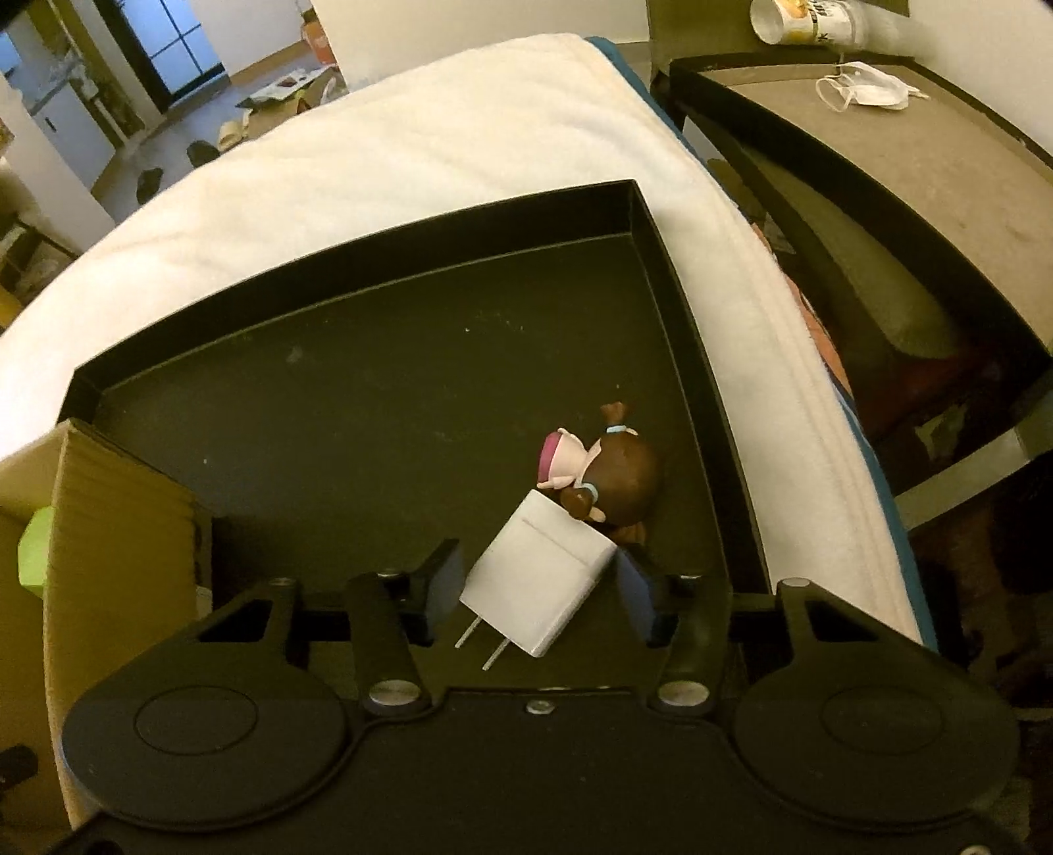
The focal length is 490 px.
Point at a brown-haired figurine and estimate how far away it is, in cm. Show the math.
Pixel: (609, 482)
Endpoints: (575, 436), (641, 541)
Span in the image = √((641 − 575)² + (541 − 436)²) = 124 px
Actual span ≈ 4.1 cm
Depth = focal length × actual span / span in the image = 490 × 4.1 / 124 = 16.2 cm
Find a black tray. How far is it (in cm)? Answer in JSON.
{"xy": [360, 405], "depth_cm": 20.4}
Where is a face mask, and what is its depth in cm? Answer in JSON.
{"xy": [861, 84], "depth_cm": 29.7}
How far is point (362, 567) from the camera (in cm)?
17.4
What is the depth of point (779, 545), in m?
0.148
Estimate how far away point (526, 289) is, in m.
0.215
